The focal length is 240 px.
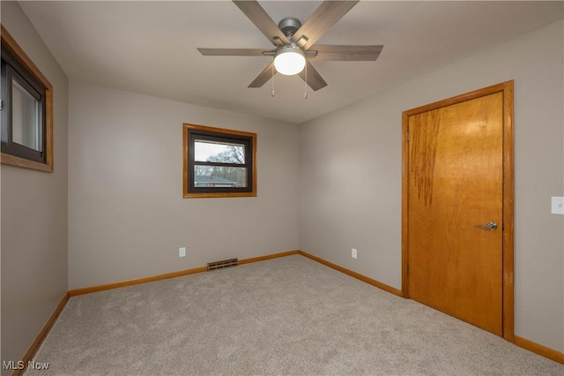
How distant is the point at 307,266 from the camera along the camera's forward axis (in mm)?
3775

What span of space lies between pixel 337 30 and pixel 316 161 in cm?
237

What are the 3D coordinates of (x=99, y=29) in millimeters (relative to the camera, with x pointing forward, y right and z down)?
(1834, -1387, -1200)

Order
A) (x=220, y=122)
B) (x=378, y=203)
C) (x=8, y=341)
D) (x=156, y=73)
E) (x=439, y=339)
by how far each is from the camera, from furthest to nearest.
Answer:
(x=220, y=122) → (x=378, y=203) → (x=156, y=73) → (x=439, y=339) → (x=8, y=341)

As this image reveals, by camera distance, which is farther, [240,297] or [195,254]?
[195,254]

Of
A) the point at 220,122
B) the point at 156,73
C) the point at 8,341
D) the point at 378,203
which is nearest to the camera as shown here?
the point at 8,341

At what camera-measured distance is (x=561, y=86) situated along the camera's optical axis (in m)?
1.71

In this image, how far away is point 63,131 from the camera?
8.42ft

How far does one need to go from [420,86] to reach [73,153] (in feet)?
12.8

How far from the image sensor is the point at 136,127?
3066mm

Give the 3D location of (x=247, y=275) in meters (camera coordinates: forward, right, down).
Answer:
(3.36, -0.48, 1.22)

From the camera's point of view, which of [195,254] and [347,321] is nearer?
[347,321]

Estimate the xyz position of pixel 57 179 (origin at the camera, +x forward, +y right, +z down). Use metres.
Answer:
(2.38, -2.21, -0.08)

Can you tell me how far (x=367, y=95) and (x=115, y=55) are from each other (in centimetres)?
277

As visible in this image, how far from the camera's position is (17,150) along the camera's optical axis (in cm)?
167

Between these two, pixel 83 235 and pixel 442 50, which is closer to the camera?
pixel 442 50

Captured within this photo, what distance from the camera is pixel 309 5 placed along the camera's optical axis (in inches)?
62.4

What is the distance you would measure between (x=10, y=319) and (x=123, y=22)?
2.08 metres

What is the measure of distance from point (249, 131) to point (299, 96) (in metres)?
1.14

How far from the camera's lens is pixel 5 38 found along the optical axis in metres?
1.47

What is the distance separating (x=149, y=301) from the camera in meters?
2.59

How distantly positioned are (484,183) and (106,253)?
4031 millimetres

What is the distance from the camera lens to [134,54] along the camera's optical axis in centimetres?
217
